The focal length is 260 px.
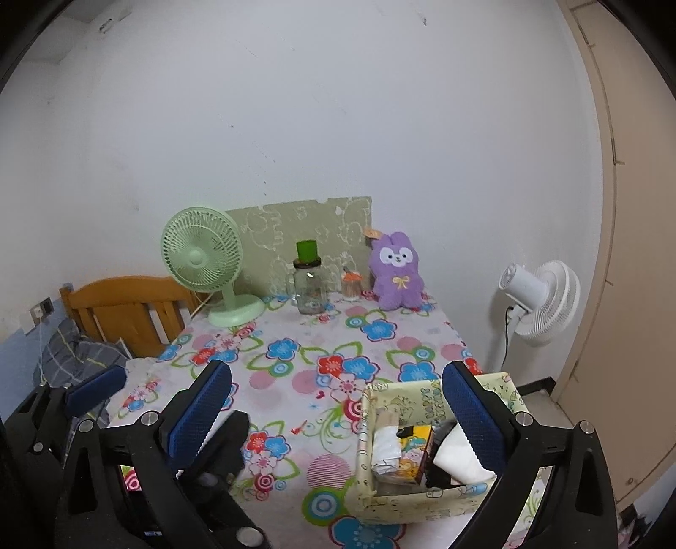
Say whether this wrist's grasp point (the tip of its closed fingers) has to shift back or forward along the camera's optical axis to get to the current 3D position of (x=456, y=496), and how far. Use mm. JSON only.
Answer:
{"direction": "forward", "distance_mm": 23}

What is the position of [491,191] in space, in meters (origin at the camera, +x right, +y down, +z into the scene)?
(0.504, -0.319, 0.690)

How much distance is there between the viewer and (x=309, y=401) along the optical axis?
408mm

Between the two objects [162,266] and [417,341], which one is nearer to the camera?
[417,341]

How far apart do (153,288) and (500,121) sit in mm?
1331

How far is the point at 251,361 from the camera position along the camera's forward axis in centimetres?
51.7

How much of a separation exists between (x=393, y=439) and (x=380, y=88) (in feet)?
2.69

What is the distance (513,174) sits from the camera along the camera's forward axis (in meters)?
0.66

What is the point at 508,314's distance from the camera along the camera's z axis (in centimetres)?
69.2

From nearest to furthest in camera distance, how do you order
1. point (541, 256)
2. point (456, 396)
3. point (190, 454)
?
1. point (190, 454)
2. point (456, 396)
3. point (541, 256)

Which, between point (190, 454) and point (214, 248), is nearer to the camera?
point (190, 454)

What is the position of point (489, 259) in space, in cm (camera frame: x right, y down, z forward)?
(53.0, -10.3, 78.0)

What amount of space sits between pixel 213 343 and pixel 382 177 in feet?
2.10

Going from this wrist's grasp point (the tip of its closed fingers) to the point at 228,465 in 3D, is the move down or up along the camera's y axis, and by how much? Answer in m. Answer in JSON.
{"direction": "down", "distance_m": 0.023}

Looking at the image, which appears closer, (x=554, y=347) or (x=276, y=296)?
(x=276, y=296)

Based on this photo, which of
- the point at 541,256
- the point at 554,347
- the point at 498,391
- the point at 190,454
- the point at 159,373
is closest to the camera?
the point at 190,454

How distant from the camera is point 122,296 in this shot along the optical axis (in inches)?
31.04

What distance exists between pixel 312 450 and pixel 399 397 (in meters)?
0.14

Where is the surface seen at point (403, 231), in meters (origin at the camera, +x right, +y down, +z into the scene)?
(0.204, -0.175, 0.752)

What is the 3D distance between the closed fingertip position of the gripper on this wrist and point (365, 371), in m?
0.36

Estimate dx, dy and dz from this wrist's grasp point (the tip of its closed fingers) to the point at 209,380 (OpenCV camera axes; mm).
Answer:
(-52, 0, -38)

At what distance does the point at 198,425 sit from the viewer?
0.07m

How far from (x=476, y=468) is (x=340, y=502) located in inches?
6.46

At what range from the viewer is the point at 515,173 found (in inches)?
25.94

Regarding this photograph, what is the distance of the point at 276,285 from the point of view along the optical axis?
0.82 meters

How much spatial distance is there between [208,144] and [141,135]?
0.30 meters

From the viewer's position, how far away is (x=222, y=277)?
23.00 inches
